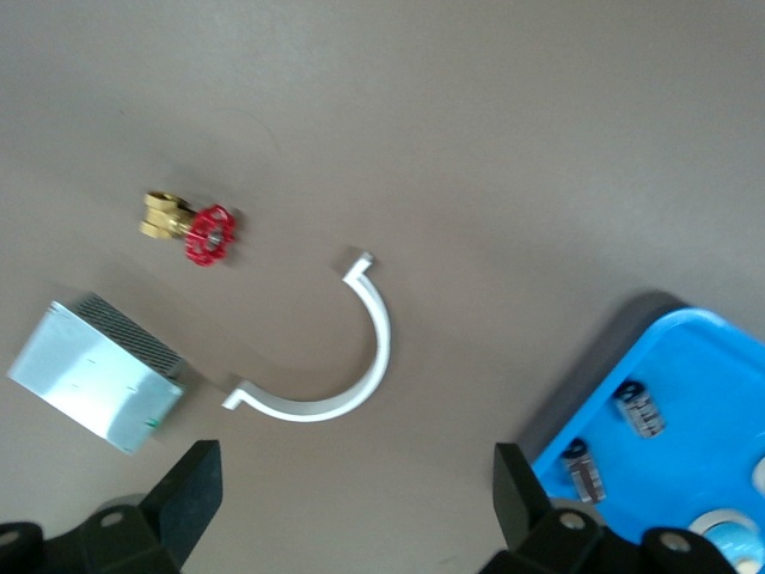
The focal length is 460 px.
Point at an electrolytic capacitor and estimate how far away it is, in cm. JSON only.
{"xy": [636, 403], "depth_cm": 40.7}
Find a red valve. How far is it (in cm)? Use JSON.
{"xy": [210, 233], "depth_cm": 36.7}
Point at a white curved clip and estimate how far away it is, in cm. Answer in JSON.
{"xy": [299, 411], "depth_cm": 43.9}
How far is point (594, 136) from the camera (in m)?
0.367
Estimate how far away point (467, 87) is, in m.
0.359
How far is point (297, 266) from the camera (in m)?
0.412
